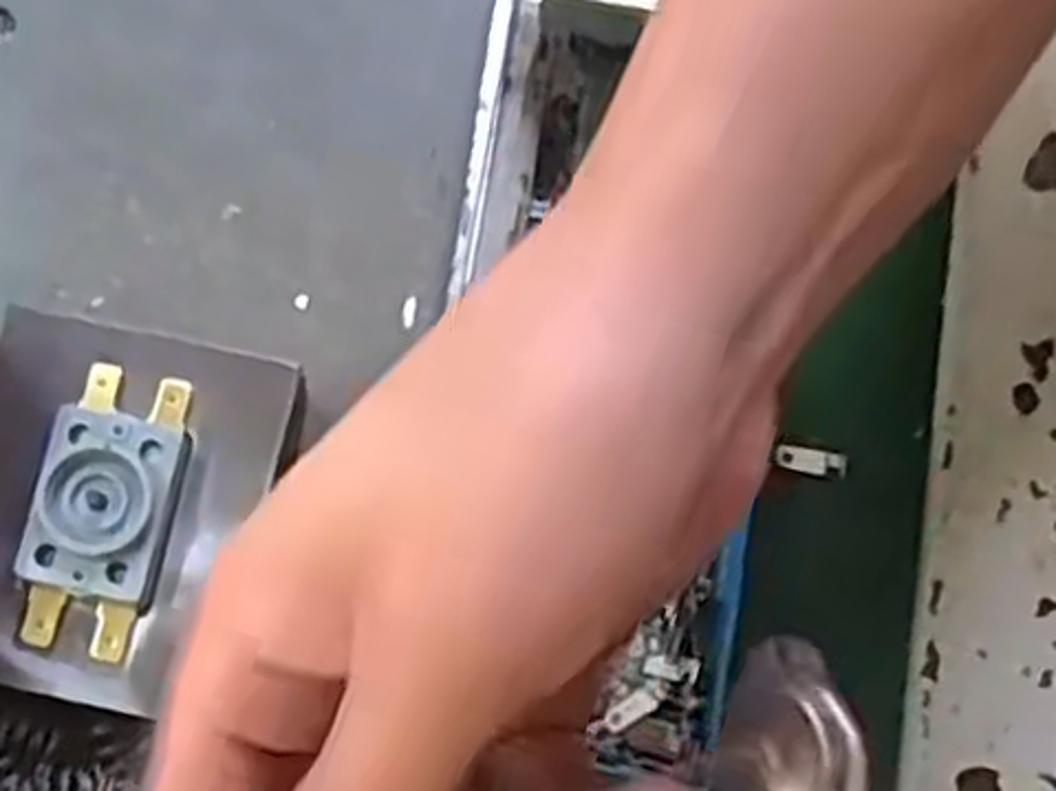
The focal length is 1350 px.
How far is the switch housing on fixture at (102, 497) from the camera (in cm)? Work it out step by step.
Endpoints: (119, 364), (43, 654)
Physical span ≈ 6.2 cm
Apparent span = √((119 − 43)² + (654 − 364)²) = 300 px
Depth = focal length × physical span ÷ apparent span = 1350 × 6.2 ÷ 300 = 27.9 cm
